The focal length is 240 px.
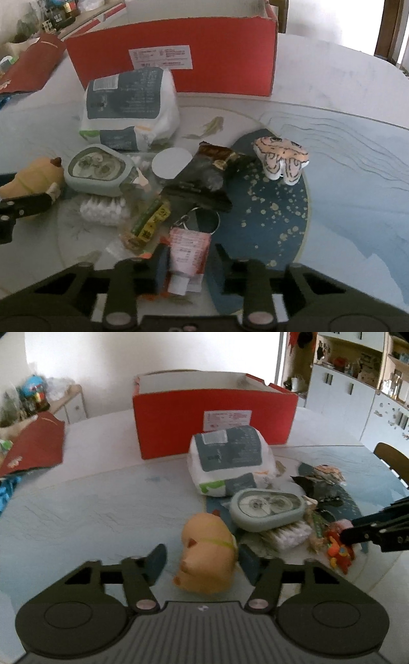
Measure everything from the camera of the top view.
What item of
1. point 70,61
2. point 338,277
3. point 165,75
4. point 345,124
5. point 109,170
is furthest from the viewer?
point 70,61

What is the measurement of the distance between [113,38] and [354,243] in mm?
345

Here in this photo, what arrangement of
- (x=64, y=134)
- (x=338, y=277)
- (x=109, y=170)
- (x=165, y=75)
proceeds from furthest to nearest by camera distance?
(x=64, y=134) → (x=165, y=75) → (x=109, y=170) → (x=338, y=277)

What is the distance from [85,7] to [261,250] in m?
1.273

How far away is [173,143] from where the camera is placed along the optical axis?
26.0 centimetres

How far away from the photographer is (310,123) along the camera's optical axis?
0.268 metres

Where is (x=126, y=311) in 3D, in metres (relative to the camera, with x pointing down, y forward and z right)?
(0.040, 0.055, -0.021)

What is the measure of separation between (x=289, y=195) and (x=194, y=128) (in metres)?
0.130

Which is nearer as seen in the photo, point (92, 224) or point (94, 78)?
point (92, 224)

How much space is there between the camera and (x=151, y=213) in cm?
18.4

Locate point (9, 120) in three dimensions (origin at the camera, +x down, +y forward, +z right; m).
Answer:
(-0.105, 0.363, -0.385)

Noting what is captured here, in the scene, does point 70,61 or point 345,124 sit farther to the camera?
point 70,61

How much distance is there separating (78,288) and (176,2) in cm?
48.5

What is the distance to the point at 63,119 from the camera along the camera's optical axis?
0.321 metres

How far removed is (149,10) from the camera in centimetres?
40.8

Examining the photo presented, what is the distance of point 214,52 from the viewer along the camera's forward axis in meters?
0.265

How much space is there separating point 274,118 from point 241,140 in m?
0.057

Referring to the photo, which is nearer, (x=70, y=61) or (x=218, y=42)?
(x=218, y=42)

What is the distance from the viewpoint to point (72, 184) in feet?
0.642

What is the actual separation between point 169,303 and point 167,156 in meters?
0.132

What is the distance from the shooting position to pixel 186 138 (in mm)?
263

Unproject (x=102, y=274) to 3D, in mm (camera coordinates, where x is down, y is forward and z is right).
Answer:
(41, 80, -39)

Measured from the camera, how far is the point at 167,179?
0.688 ft
